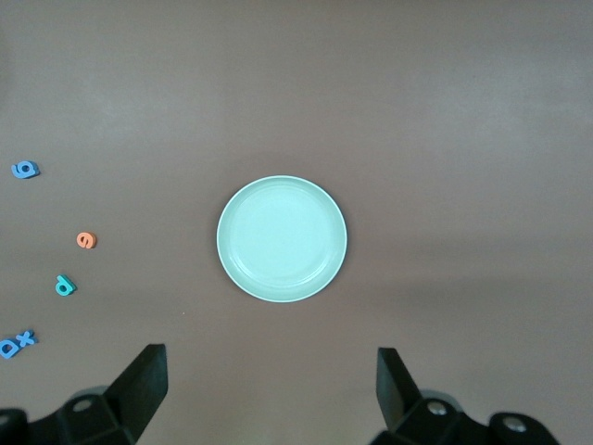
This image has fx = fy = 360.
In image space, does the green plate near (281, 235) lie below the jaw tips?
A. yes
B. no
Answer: B. no
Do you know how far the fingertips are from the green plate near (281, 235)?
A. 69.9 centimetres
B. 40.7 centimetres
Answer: B. 40.7 centimetres
